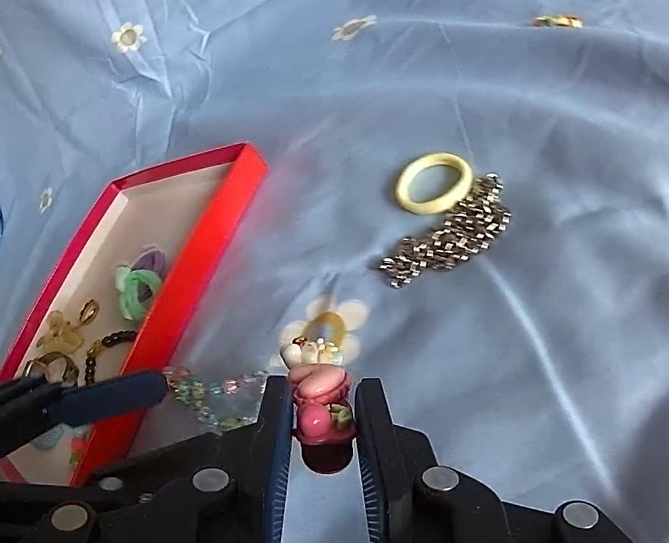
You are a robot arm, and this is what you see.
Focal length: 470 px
Q1. Compare the depth of the spot @ (320, 406) and pixel (104, 149); which is closer to the camera?
A1. The spot @ (320, 406).

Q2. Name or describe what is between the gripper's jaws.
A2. A small item with pink and red decorations

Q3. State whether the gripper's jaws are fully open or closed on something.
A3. Closed on something

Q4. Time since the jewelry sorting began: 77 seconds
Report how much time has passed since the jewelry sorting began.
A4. 77 seconds have passed since the jewelry sorting began.

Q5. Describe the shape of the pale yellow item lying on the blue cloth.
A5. It is a round ring shape with an open center.

Q6. How far does pixel (323, 207) lie from the point of view of this shot?
A6. 27.0 cm.

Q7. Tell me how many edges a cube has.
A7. A cube has 12 edges.

